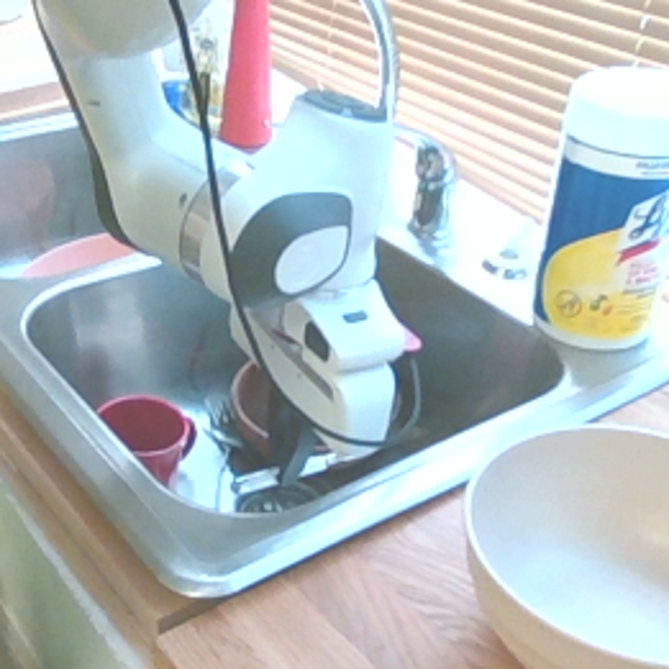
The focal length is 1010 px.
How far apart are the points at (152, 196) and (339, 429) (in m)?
0.229
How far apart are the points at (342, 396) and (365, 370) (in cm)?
2.7
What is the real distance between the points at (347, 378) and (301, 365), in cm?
7.2
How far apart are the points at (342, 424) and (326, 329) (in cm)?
7.5
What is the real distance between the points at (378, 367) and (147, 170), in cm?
22.5
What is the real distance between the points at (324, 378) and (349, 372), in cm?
4.0
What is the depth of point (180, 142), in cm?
70.1
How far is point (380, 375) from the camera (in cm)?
75.8
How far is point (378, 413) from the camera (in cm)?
76.6
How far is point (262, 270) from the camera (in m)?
0.656
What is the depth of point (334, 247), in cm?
68.6
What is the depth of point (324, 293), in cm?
75.1
